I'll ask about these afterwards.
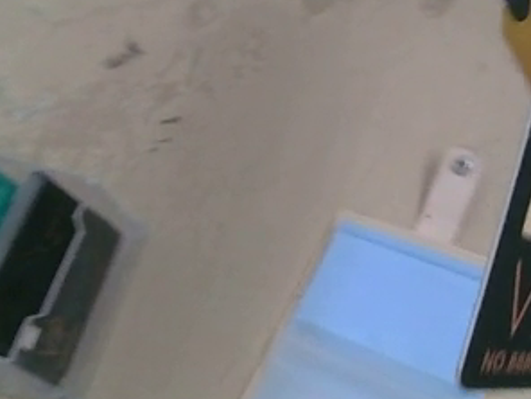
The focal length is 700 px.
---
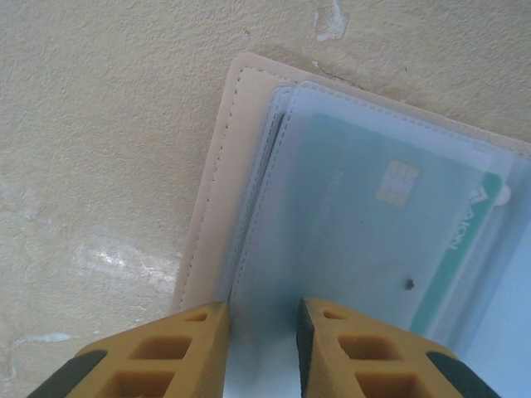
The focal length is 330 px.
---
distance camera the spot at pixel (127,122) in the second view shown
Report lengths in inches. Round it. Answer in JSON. {"answer_in": 4}
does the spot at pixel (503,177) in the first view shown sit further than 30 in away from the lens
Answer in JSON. {"answer": false}
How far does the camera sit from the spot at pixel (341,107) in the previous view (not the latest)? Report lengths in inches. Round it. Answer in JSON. {"answer_in": 17}
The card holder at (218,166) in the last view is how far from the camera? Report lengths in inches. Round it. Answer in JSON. {"answer_in": 4}
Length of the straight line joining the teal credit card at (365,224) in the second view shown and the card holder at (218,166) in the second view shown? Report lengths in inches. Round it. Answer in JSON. {"answer_in": 2}
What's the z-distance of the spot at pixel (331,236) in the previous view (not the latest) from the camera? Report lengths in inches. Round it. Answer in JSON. {"answer_in": 15}
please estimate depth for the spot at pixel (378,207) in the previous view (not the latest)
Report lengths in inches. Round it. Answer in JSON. {"answer_in": 16}
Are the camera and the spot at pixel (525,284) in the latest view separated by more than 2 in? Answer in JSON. {"answer": true}
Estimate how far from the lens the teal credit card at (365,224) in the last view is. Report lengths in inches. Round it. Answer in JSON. {"answer_in": 4}
